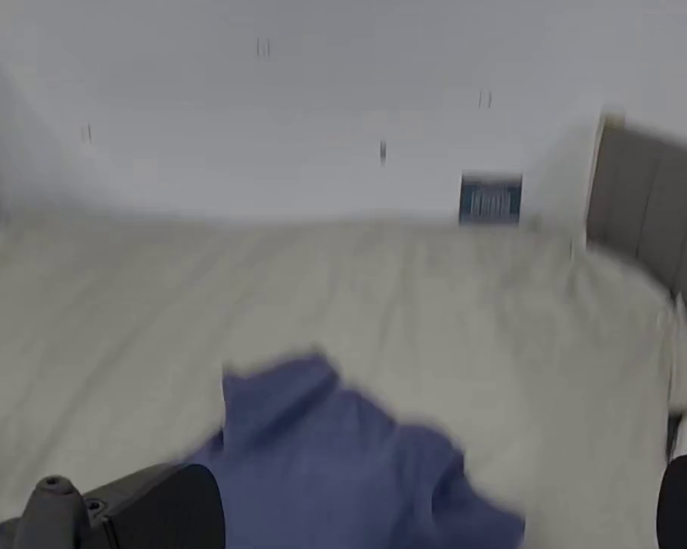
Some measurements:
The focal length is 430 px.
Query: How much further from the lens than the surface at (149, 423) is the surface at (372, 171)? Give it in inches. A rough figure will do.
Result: 27
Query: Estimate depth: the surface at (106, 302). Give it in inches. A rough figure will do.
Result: 30
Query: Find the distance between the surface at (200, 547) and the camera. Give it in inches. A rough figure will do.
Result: 3
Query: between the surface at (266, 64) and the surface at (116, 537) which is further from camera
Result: surface at (266, 64)
